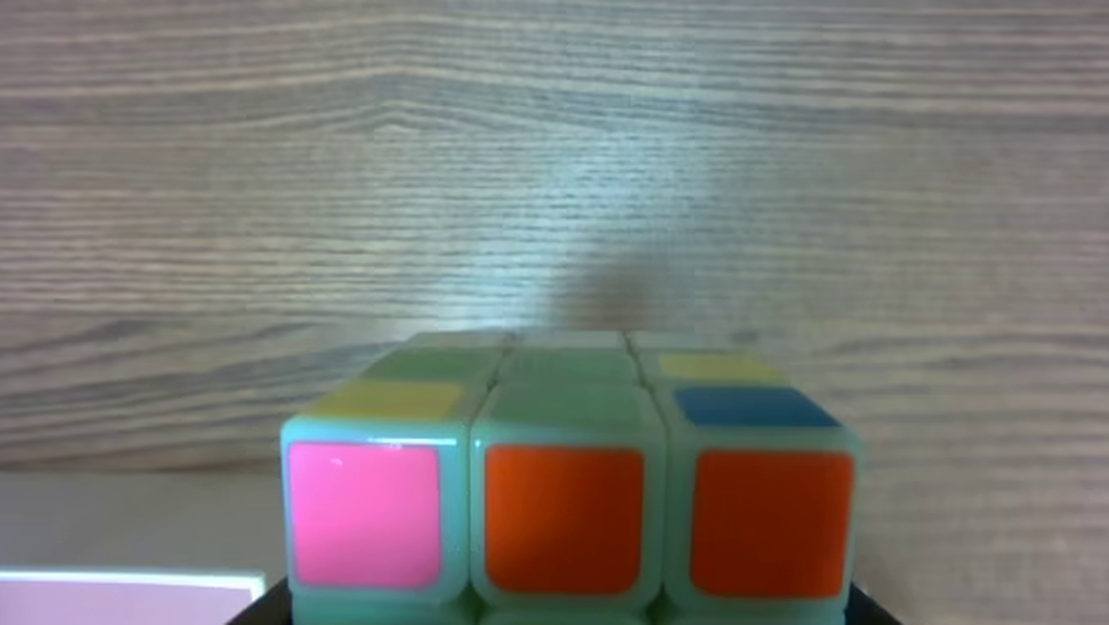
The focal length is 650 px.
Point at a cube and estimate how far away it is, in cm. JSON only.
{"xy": [569, 439], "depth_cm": 6.0}
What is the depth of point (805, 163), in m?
0.255
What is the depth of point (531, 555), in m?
0.062
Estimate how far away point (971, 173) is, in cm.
25.2
